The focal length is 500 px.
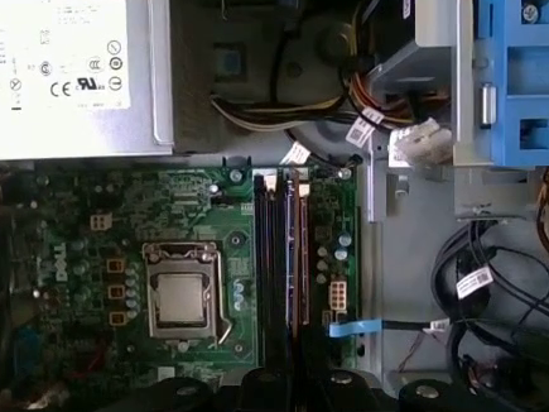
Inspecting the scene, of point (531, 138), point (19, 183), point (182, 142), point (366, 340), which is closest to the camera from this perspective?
point (531, 138)

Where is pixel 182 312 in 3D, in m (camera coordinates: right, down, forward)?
(-0.063, 0.072, 0.338)

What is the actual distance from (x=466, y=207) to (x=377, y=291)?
0.096 meters

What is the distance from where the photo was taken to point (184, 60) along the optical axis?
216 mm

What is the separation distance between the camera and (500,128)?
7.07 inches

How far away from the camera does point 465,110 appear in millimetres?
182

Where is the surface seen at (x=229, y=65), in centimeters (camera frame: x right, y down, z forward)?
(-3.1, -9.5, 33.2)

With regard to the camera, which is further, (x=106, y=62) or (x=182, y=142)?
(x=182, y=142)

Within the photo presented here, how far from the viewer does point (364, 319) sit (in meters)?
0.354

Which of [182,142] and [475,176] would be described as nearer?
[182,142]

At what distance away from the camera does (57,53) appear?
0.185 meters

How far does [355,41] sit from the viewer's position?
29.0 centimetres

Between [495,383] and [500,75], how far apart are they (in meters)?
0.234

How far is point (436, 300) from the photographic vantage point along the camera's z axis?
0.352 metres

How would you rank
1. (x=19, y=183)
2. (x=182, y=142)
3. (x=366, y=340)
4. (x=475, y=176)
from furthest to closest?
1. (x=366, y=340)
2. (x=19, y=183)
3. (x=475, y=176)
4. (x=182, y=142)

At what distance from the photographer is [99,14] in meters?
0.183

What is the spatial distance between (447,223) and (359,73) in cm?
13.4

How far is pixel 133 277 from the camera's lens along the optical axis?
1.112ft

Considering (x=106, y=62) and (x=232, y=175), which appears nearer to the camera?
(x=106, y=62)

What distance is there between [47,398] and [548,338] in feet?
1.129

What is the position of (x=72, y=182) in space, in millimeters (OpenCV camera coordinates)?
(-137, -16, 333)

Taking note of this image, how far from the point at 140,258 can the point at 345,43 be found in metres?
0.200

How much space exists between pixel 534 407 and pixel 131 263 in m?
0.269
